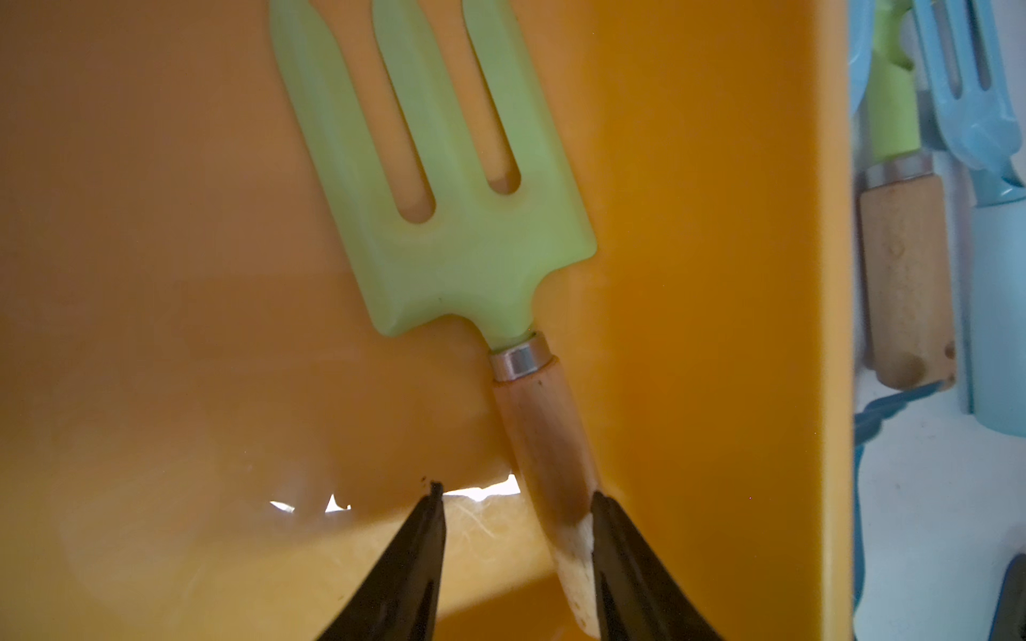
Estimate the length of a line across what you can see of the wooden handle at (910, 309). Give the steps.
Physical span ≈ 7.9 cm
Edge pixels: (900, 181), (916, 386)
Apparent span = √((916 - 900)² + (386 - 181)²) = 206 px
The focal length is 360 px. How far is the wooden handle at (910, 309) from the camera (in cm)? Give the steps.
Distance = focal length × physical span / apparent span = 360 × 7.9 / 206 = 13.8 cm
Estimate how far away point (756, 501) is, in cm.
7.9
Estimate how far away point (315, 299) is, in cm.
10.2
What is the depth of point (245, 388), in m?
0.10
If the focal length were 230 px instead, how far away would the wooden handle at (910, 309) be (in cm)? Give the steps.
Distance = focal length × physical span / apparent span = 230 × 7.9 / 206 = 8.8 cm
